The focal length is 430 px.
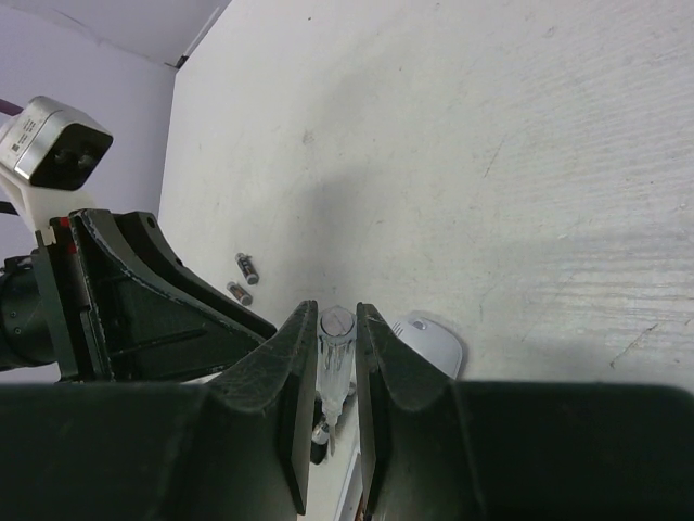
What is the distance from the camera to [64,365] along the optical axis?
21.4 cm

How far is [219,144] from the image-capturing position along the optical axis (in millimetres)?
524

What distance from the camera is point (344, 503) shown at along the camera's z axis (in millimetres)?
225

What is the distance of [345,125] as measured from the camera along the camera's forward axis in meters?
0.308

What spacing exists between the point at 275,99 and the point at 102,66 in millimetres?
528

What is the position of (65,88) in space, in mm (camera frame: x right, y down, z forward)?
(-470, -287, 711)

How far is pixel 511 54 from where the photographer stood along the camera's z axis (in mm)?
202

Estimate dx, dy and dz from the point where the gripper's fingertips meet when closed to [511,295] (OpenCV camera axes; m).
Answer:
(0.075, -0.003, 0.036)

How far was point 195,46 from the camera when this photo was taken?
728 millimetres

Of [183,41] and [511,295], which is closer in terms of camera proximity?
[511,295]

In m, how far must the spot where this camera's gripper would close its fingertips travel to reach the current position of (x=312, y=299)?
0.163

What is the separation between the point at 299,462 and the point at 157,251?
0.684ft

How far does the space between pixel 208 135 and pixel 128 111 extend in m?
0.312

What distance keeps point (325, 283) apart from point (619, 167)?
190 millimetres

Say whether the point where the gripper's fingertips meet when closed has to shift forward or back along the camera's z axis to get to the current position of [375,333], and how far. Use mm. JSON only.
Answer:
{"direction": "back", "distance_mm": 39}

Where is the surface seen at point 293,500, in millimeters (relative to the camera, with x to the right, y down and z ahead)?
(-10, 45, 79)

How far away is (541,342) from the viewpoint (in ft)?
0.562

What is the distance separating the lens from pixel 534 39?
0.635ft

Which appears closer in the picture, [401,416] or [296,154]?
[401,416]

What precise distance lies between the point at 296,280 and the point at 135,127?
61.9 cm

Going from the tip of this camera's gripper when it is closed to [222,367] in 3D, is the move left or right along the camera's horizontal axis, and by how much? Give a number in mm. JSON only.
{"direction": "left", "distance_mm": 64}

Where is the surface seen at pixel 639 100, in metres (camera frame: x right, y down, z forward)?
(0.108, -0.058, 0.155)

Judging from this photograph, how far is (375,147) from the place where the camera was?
276 mm

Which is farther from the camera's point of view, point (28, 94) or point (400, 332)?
point (28, 94)

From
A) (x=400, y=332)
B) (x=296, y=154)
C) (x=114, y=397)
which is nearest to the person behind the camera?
(x=114, y=397)

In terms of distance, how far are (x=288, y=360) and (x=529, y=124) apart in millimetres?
159

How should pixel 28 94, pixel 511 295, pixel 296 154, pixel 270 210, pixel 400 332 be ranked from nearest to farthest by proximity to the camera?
pixel 511 295
pixel 400 332
pixel 296 154
pixel 270 210
pixel 28 94
